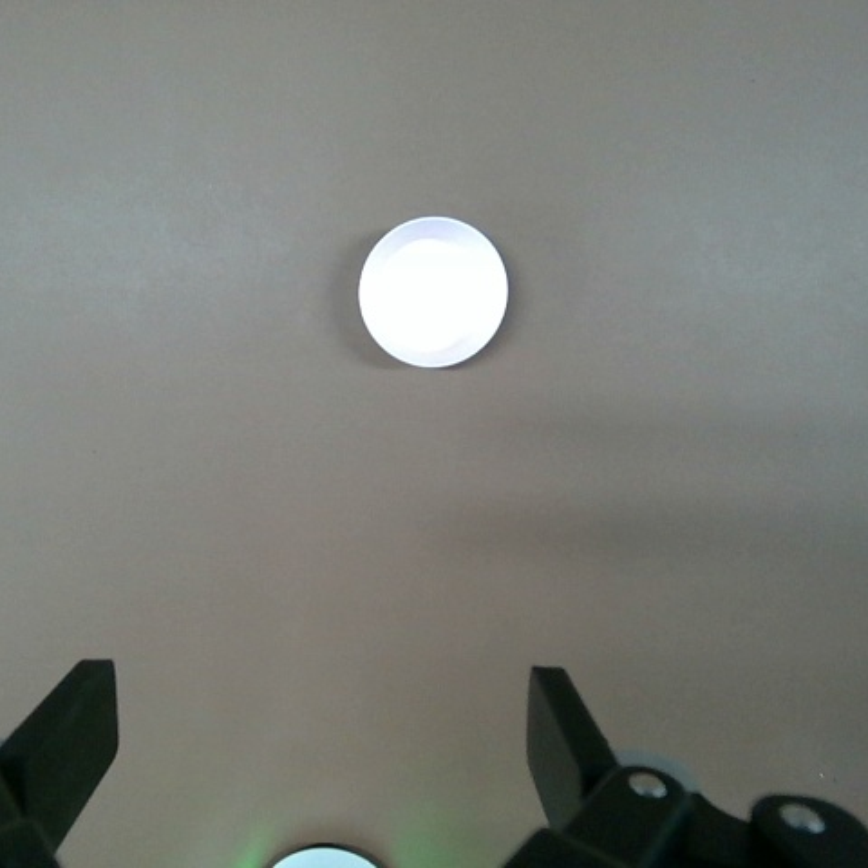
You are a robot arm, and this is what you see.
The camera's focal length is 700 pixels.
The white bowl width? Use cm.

12.4 cm or so.

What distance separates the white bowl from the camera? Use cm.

About 60.4 cm.

